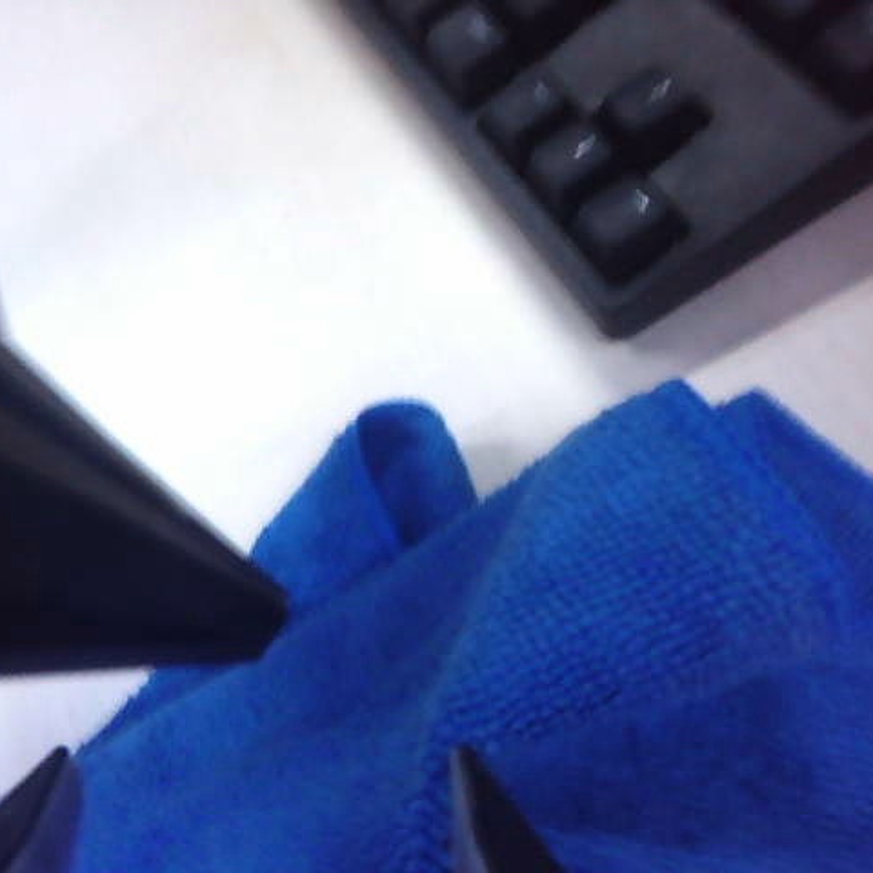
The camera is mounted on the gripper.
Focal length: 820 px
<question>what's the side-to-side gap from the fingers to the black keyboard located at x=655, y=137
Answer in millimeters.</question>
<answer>75 millimetres to the right</answer>
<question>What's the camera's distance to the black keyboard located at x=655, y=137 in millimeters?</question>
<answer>182 millimetres</answer>
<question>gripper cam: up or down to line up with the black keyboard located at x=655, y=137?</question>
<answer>Up</answer>
